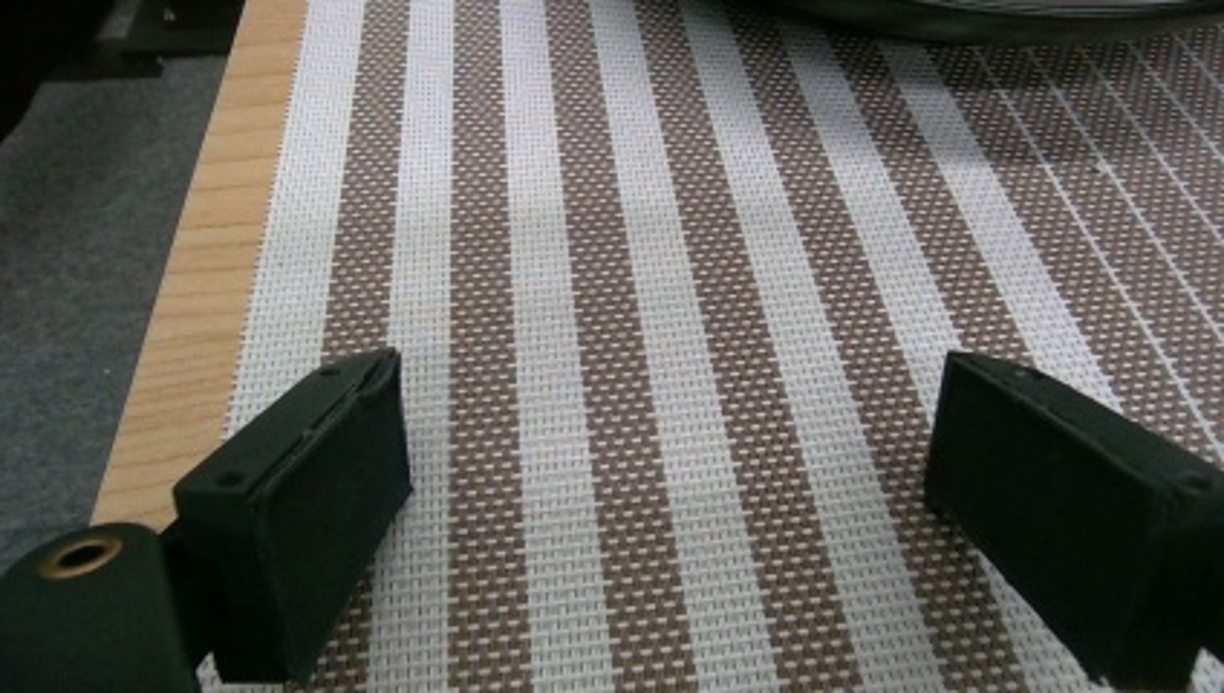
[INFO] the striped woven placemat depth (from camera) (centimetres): 11.7
